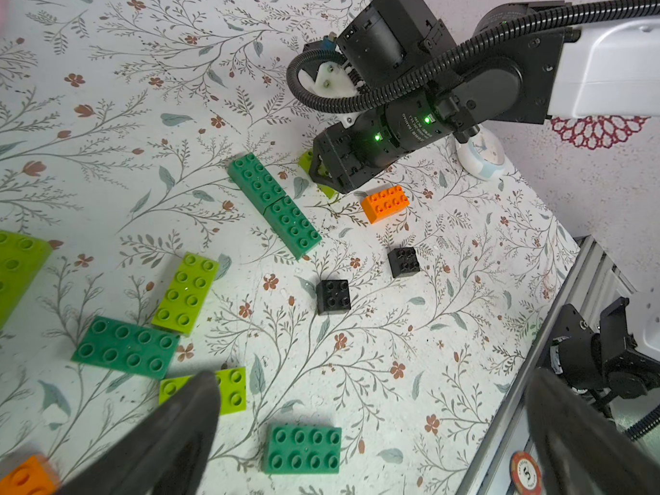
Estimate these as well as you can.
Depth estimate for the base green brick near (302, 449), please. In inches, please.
11.0 in
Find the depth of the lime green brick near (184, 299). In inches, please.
11.4 in
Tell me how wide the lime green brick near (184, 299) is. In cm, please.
3.3 cm
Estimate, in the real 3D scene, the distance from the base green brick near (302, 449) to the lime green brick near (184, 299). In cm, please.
16.2 cm
